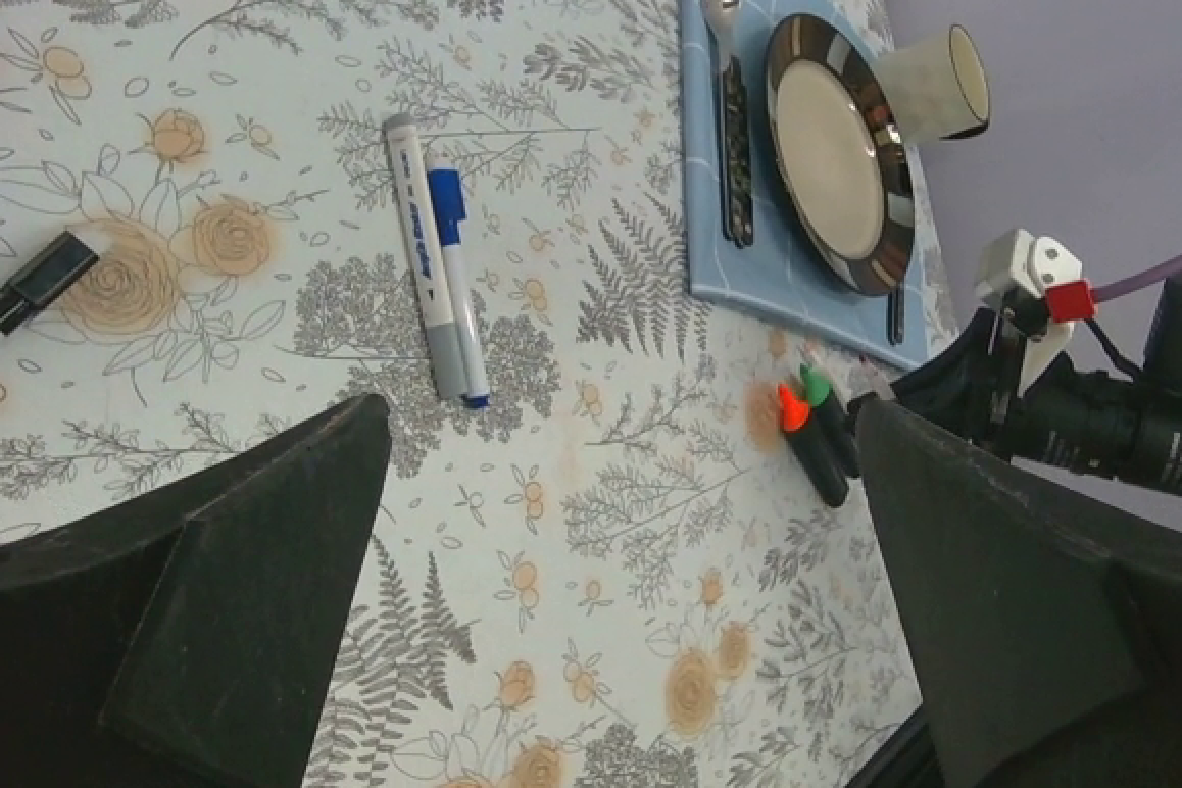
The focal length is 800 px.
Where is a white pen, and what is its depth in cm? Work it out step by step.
Location: (403, 135)
Endpoints: (397, 115), (453, 397)
Size in pixels = √((453 - 397)² + (397 - 115)²) = 288 px
Real size ≈ 12.1 cm
Distance = focal length · real size / size in pixels = 800 · 12.1 / 288 = 33.6 cm
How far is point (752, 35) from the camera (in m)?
0.581
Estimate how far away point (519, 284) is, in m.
0.381
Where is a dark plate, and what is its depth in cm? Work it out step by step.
Location: (801, 39)
Endpoints: (794, 17), (885, 292)
Size in pixels = √((885 - 794)² + (292 - 17)²) = 290 px
Real size ≈ 21.9 cm
Distance = focal length · real size / size in pixels = 800 · 21.9 / 290 = 60.4 cm
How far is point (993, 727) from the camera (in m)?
0.094
